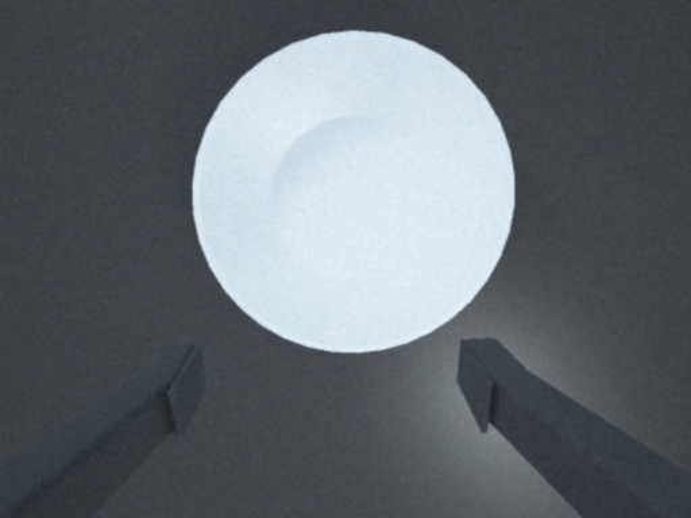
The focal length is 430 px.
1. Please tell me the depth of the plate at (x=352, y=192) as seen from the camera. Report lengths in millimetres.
Around 218 mm.
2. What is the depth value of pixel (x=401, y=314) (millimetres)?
Its depth is about 225 mm.
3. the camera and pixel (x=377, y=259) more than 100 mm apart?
yes
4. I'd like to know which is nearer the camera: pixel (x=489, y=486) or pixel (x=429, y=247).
Pixel (x=429, y=247) is nearer the lens.
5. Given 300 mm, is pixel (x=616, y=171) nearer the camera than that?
yes
